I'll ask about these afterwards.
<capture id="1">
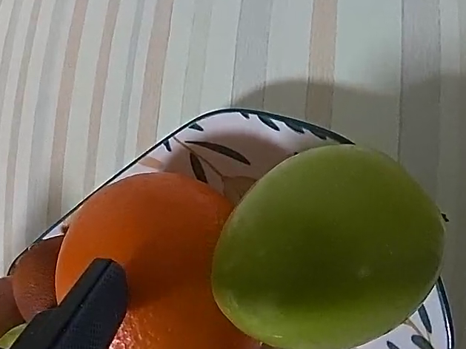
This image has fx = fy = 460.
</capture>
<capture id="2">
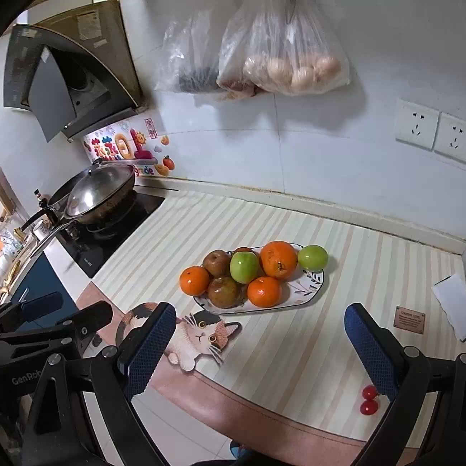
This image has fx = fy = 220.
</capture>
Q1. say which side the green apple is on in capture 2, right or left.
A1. right

